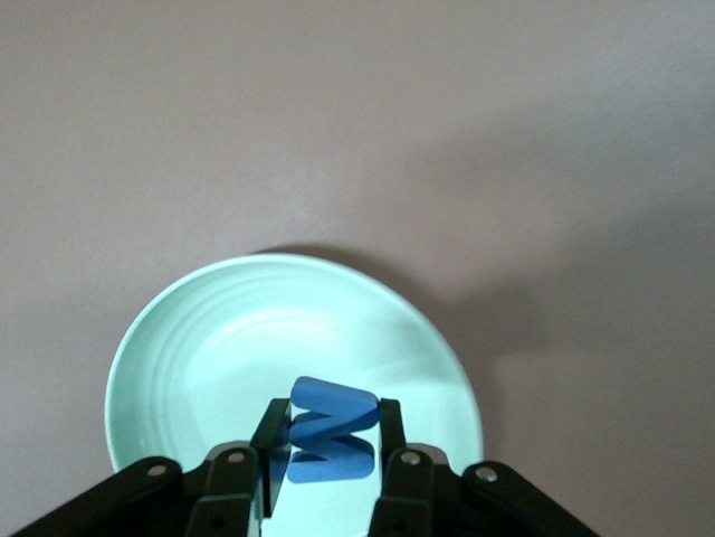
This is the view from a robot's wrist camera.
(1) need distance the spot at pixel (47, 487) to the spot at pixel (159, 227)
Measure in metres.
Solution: 0.192 metres.
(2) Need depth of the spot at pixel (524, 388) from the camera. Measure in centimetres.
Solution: 22.8 centimetres.
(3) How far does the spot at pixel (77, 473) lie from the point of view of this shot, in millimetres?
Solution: 274 millimetres.
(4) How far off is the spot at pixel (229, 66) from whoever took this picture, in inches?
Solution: 8.6 inches.
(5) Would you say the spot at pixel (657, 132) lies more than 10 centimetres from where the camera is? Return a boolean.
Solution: True
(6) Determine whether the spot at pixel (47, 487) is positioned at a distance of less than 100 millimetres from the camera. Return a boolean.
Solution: False
